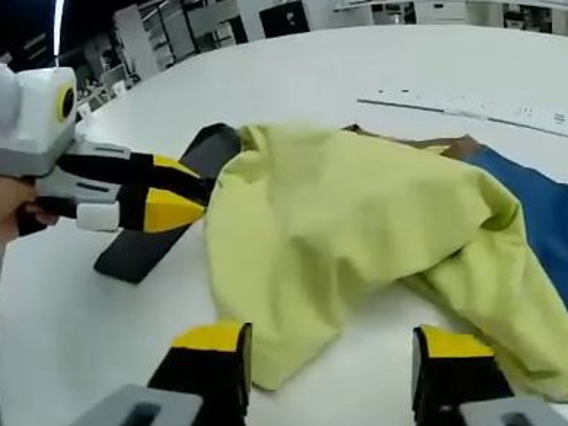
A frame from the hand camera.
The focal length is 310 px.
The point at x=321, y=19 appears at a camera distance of 230.5 cm.
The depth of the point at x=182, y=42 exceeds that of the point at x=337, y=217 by 523.9 cm.
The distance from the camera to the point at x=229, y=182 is 25.6 cm.
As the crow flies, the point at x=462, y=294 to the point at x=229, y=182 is 19.5 cm.
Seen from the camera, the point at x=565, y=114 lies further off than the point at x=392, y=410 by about 10.7 cm.
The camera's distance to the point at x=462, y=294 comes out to 12.7 cm.
